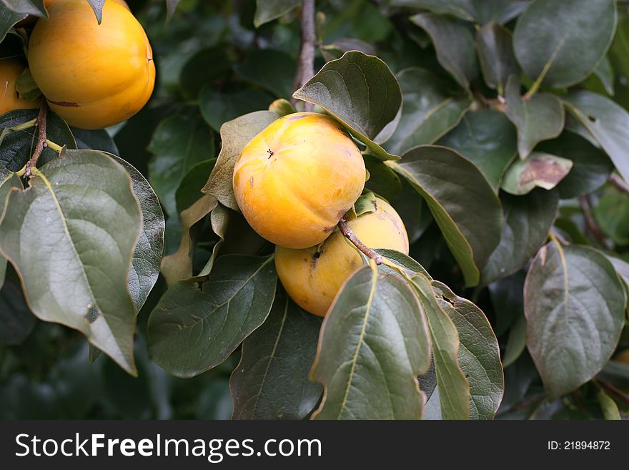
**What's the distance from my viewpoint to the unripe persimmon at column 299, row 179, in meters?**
About 0.462m.

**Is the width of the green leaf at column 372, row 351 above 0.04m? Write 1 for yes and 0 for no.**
1

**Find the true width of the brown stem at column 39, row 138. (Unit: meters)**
The brown stem at column 39, row 138: about 0.004m.

